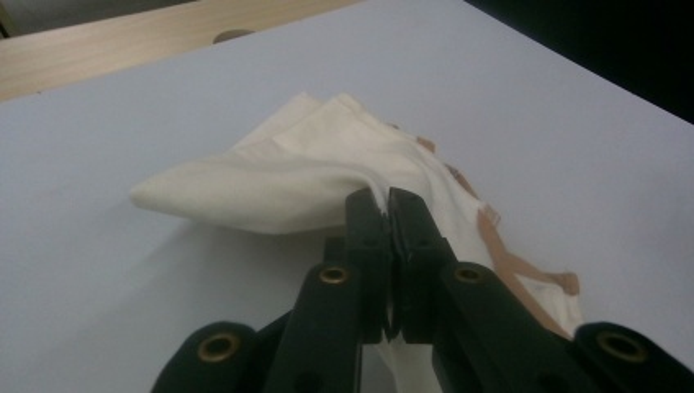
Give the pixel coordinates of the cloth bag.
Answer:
[303, 167]

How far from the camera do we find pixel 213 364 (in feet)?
0.177

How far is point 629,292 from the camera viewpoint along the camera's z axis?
0.197 m

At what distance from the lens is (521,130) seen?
273 millimetres

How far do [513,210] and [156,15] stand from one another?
1.099 feet

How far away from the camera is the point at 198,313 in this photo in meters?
0.149

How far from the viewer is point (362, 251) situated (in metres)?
0.079

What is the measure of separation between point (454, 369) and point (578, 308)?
0.506 feet

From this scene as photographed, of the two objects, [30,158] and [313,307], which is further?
[30,158]

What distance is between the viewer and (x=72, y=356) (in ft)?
0.433

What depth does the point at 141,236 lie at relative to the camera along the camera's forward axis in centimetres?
16.5

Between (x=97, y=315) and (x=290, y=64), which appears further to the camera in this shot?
(x=290, y=64)

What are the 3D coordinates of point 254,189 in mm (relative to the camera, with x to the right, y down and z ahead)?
(-37, -3, 143)

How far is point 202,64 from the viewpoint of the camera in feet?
0.817

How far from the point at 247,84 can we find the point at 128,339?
0.172 meters

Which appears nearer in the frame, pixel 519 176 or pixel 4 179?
pixel 4 179

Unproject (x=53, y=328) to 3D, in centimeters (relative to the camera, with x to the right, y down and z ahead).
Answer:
(-11.4, 5.1, 13.6)

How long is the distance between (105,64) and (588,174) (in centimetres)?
36.5
